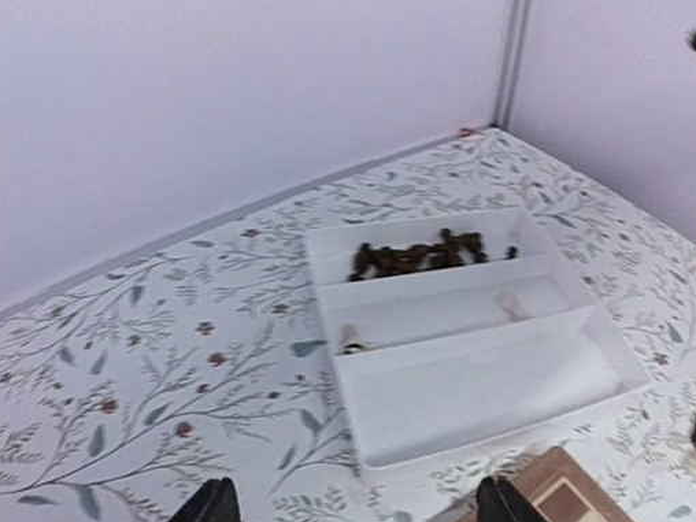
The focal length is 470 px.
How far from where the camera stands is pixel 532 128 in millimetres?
783

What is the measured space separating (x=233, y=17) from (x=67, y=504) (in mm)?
487

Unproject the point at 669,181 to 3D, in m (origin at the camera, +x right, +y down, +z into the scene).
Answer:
(0.494, -0.124, 0.596)

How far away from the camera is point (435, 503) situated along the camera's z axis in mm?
303

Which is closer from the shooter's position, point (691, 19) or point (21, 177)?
point (21, 177)

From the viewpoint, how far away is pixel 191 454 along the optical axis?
0.326 m

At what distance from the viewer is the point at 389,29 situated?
58.0 cm

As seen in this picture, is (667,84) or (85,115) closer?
(85,115)

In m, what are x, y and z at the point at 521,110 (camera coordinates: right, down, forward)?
(0.316, -0.276, 0.785)

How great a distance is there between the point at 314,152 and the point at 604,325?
424 mm

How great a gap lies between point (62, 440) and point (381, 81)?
57.8 centimetres

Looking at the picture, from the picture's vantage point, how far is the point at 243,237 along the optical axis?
52.6 centimetres

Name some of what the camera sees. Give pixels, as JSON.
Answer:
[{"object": "white tray", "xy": [358, 426]}]

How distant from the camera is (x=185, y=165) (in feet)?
1.683

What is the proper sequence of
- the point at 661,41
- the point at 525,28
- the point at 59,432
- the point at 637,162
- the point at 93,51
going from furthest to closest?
the point at 525,28 → the point at 637,162 → the point at 661,41 → the point at 93,51 → the point at 59,432

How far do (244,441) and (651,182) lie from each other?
2.232 feet

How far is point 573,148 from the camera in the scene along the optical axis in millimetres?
726

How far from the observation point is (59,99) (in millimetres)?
380
